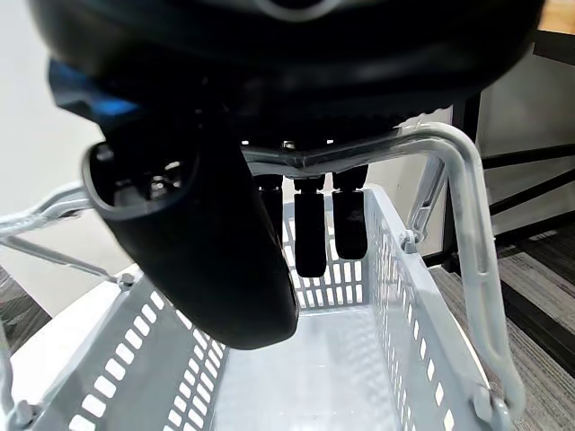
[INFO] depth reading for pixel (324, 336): 39.1 centimetres
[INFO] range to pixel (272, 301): 7.2 centimetres
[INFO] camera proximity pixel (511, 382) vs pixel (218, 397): pixel (511, 382)
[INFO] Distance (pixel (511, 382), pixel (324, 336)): 30.3 centimetres
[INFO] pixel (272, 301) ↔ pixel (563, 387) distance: 82.2 centimetres
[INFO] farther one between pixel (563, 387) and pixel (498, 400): pixel (563, 387)
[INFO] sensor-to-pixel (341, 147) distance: 8.4 centimetres
